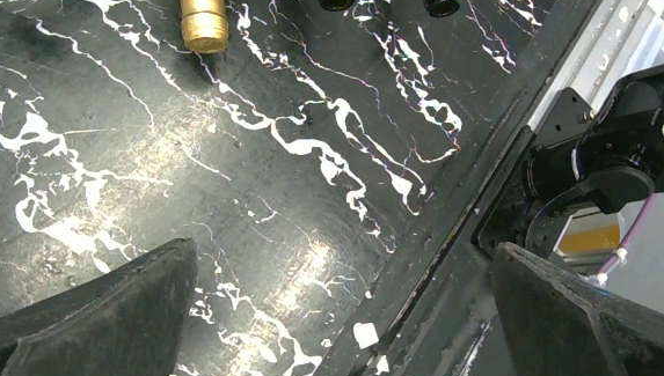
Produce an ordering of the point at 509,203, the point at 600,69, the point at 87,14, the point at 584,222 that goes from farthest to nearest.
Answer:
the point at 600,69 > the point at 584,222 > the point at 509,203 > the point at 87,14

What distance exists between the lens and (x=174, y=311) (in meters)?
0.135

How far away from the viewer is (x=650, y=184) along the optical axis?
0.325m

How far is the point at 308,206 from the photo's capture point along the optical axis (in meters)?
0.371

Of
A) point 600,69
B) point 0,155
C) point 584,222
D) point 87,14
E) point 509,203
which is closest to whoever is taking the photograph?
point 0,155

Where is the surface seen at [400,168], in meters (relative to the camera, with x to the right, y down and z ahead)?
(0.056, -0.016, 0.405)

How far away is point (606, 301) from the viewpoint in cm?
9.4

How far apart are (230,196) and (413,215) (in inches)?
5.74

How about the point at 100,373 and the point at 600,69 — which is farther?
the point at 600,69

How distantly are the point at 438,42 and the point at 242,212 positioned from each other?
9.20 inches

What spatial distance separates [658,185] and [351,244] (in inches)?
8.57

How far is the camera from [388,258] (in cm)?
38.8

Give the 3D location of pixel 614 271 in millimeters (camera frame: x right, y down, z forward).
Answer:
(270, 80, 465)

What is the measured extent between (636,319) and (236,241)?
28.9cm

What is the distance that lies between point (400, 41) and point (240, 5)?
137 millimetres

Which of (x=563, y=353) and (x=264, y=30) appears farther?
(x=264, y=30)

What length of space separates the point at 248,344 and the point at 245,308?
0.024 metres

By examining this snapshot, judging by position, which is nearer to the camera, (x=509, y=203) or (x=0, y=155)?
(x=0, y=155)

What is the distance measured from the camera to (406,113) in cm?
41.7

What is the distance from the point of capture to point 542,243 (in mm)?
433

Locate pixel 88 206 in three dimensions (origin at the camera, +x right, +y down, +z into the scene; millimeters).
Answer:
(-153, 12, 319)

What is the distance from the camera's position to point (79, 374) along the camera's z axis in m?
0.088

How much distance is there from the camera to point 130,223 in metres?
0.326
